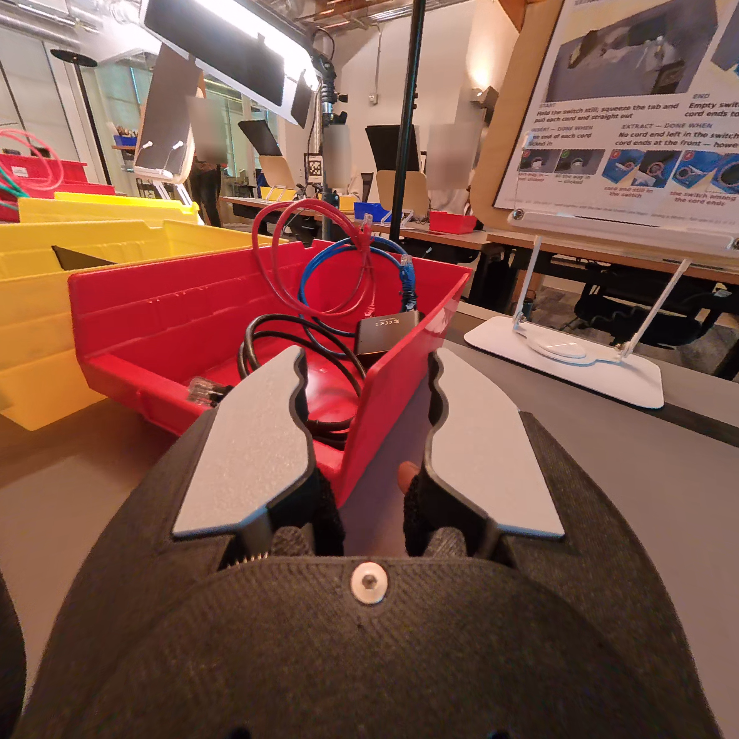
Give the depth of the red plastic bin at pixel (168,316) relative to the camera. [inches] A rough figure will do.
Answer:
10 in
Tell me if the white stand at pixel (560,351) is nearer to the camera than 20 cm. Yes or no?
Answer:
no
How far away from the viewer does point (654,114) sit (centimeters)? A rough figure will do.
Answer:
30 cm
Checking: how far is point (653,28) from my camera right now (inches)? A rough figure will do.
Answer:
11 in
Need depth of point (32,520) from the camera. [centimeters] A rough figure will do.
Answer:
16 cm
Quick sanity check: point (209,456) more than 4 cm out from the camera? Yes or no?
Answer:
yes
